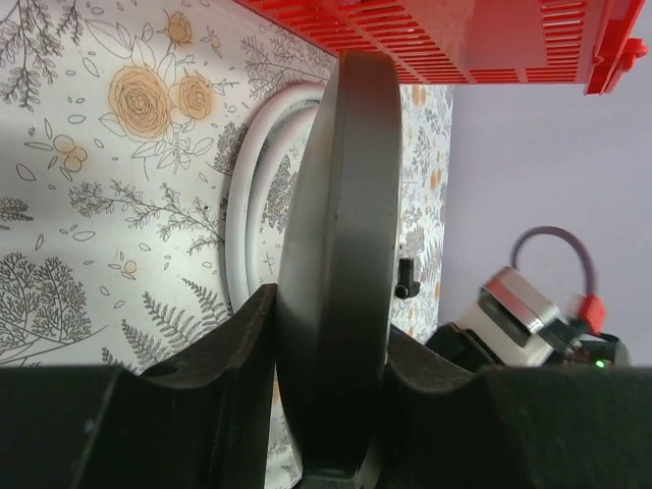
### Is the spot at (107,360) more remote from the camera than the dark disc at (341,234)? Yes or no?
yes

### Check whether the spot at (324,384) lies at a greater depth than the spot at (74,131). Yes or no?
no

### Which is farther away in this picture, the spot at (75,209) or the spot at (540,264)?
the spot at (540,264)

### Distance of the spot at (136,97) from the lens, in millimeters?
around 219 mm

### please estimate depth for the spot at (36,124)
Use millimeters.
around 179 mm

